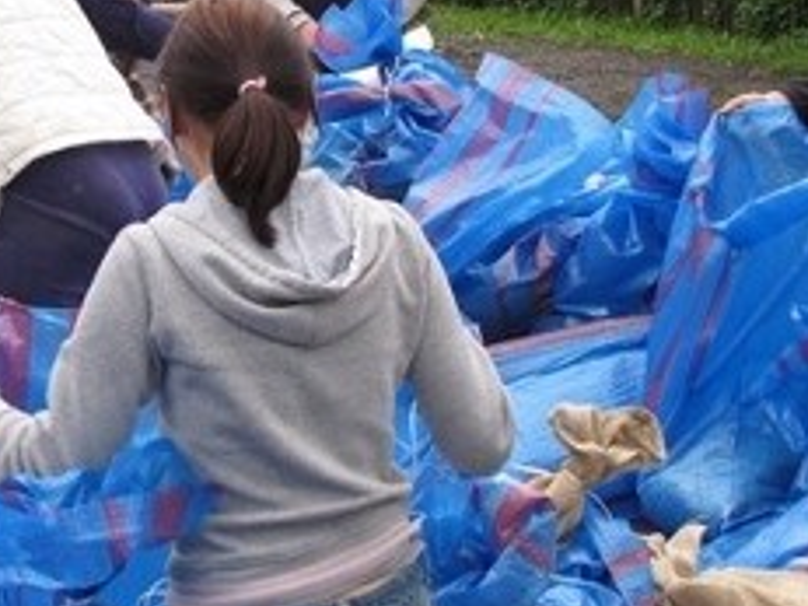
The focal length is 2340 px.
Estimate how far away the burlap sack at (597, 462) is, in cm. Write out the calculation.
Edge pixels: (649, 410), (560, 531)
True span ≈ 23.0 cm
Apparent span = √((649 - 560)² + (531 - 410)²) = 150 px
Distance from the camera = focal length · true span / apparent span = 2340 · 23.0 / 150 = 358.8 cm
